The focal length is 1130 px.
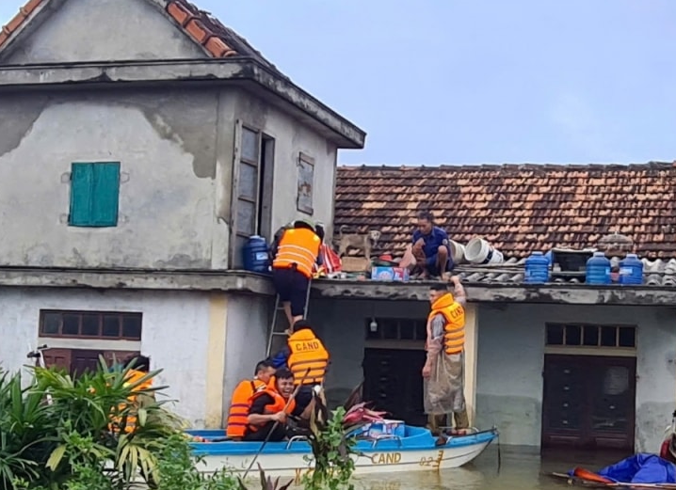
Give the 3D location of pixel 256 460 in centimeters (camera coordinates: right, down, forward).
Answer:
(-93, 246, 1287)

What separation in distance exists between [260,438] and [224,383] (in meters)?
2.81

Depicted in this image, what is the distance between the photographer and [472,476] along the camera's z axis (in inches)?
613

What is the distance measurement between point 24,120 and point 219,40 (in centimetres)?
337

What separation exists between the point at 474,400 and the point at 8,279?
7.44 m

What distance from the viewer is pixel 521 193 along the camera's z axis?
69.5 ft

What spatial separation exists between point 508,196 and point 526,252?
7.15 ft

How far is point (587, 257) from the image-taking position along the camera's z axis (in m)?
18.2

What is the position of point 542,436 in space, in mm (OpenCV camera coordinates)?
(3383, 3173, 18471)

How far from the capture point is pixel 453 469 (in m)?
16.1

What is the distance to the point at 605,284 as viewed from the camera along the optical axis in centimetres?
1649

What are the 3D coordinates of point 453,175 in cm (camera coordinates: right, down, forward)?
(228, -137, 2227)

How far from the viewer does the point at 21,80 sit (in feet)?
55.7

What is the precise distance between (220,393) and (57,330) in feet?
9.32

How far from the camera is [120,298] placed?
16712 mm

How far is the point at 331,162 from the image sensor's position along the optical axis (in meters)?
20.5

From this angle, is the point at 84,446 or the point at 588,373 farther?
the point at 588,373

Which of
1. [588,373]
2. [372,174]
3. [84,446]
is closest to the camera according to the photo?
[84,446]

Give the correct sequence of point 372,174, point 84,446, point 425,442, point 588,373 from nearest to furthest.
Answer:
point 84,446, point 425,442, point 588,373, point 372,174

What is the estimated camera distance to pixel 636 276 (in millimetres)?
16524

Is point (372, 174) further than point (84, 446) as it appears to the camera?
Yes

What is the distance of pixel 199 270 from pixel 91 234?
6.33 ft

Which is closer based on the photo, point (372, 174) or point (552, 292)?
point (552, 292)
